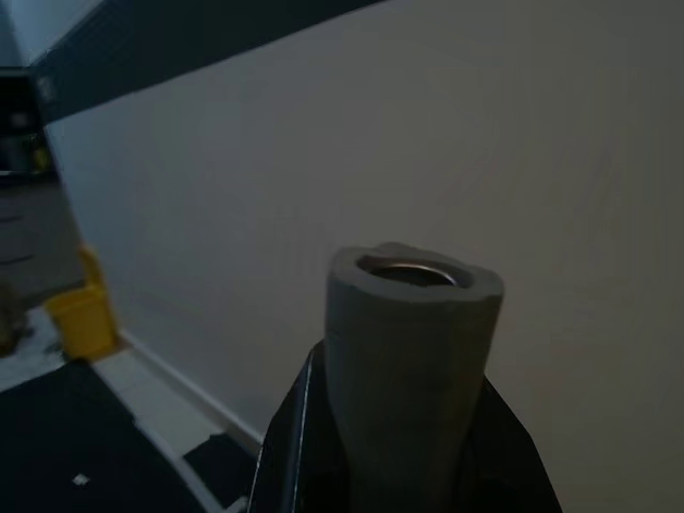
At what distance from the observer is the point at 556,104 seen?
367 millimetres

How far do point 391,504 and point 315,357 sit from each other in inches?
1.01

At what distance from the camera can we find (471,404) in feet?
0.222

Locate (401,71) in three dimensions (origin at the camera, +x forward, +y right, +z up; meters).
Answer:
(0.462, 0.062, 0.194)

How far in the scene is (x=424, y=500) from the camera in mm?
65

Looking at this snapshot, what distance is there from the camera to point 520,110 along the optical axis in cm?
38.9

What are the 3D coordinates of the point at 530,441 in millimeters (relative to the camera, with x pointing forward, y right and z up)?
(68, 29, -29)

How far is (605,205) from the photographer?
14.34 inches

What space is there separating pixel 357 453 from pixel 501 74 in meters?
0.402

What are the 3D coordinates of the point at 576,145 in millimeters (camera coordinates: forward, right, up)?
(365, 195, 92)

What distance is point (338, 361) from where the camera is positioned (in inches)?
2.70

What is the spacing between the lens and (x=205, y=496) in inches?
38.71

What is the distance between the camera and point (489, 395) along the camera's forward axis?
0.076 metres

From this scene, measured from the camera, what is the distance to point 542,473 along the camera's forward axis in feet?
0.208

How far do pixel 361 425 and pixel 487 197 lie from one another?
403 mm
